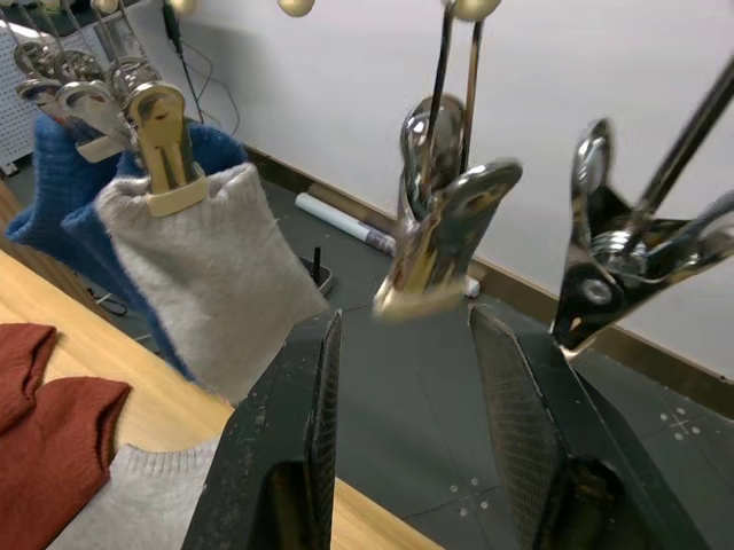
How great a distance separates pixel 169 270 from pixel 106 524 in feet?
0.541

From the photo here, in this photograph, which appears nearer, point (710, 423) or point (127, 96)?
point (127, 96)

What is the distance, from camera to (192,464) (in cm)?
27.5

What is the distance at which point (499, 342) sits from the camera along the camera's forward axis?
0.084 meters

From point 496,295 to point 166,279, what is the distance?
1053 millimetres

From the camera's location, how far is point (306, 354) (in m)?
0.077

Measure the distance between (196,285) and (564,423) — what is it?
184 mm

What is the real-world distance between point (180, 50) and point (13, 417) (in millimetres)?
866

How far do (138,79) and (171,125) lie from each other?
0.81 inches

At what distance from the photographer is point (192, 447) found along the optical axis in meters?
0.283

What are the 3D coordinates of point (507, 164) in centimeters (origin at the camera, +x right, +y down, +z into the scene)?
(3.9, -3.0, 12.4)

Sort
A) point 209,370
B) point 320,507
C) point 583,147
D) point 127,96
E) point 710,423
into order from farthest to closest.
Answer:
point 710,423, point 209,370, point 127,96, point 583,147, point 320,507

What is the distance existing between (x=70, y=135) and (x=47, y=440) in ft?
0.673

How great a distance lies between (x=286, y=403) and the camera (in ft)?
0.220

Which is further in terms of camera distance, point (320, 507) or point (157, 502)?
point (157, 502)

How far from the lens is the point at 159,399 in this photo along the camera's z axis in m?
0.311

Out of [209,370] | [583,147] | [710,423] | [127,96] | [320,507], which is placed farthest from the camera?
[710,423]

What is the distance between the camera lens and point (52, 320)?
35.4cm

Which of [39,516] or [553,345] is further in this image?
[39,516]

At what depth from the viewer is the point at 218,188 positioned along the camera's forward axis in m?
0.204

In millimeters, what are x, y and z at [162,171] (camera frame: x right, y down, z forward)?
(-84, -41, 181)

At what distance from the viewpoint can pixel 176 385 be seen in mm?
318

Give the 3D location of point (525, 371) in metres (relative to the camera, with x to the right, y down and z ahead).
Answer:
(0.025, 0.016, 0.071)
